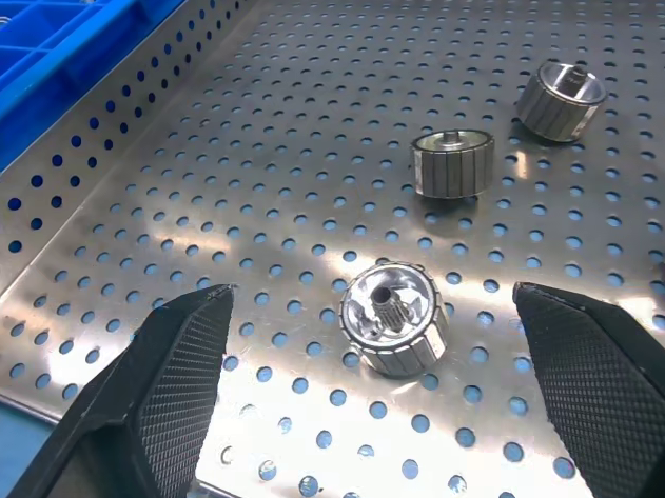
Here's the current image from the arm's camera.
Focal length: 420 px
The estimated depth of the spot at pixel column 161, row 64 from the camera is 11.2 inches.
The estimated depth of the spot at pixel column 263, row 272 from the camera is 8.0 inches.
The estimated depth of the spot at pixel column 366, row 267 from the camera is 7.7 inches.
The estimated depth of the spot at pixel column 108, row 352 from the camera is 7.3 inches.
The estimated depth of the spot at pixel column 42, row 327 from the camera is 7.8 inches.
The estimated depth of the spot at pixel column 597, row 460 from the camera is 2.8 inches.
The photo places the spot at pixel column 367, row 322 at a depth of 6.0 inches.
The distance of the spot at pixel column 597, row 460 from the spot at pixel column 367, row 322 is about 3.4 inches.
